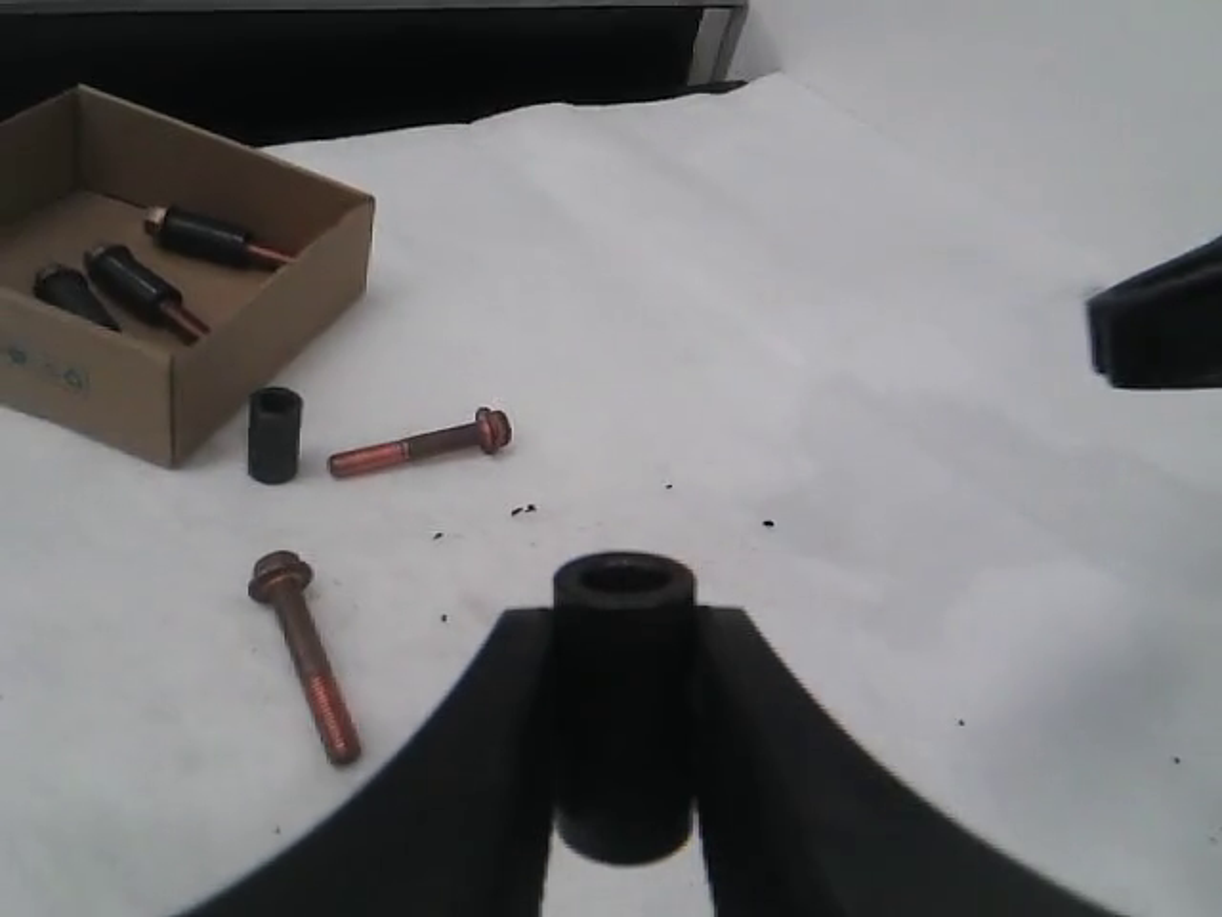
the upright black sleeve @ 625,757 is the destination; in depth from the camera, the cardboard box @ 228,371 goes closer
The upright black sleeve @ 625,757 is the target; the vertical direction the cardboard box @ 228,371 needs to travel in the image is down.
The displacement taking the cardboard box @ 228,371 to the loose black sleeve @ 273,432, expressed in the camera's left/right, up/down and forward/back, is 2.3 centimetres to the right, 2.2 centimetres down and 1.7 centimetres back.
To reach the upright black sleeve @ 625,757, the cardboard box @ 228,371 would have to move horizontally in the image, toward the right.
